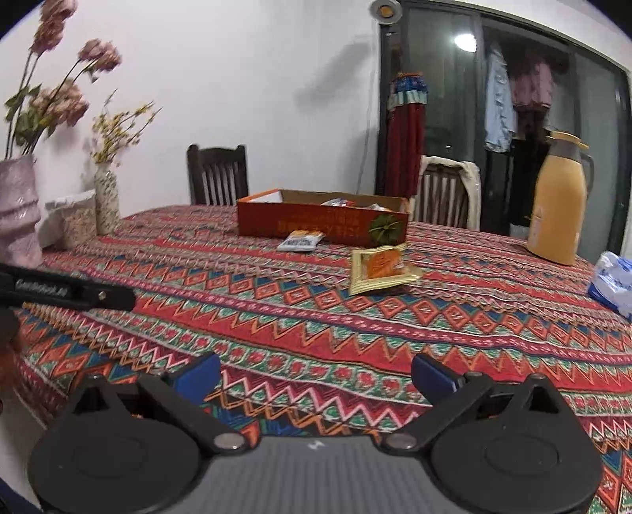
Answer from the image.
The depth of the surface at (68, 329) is 230 millimetres.
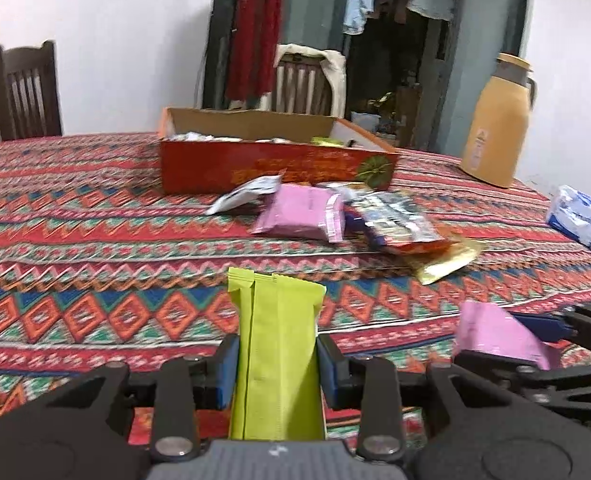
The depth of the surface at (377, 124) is 3781 millimetres.
